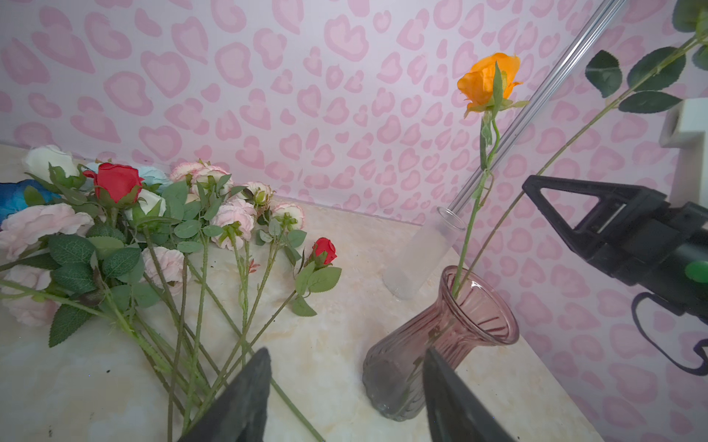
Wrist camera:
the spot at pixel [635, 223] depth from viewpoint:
19cm
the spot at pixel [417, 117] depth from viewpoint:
67cm
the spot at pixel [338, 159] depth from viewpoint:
67cm
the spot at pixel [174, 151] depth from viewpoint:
54cm
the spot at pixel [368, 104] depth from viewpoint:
61cm
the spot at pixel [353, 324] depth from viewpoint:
45cm
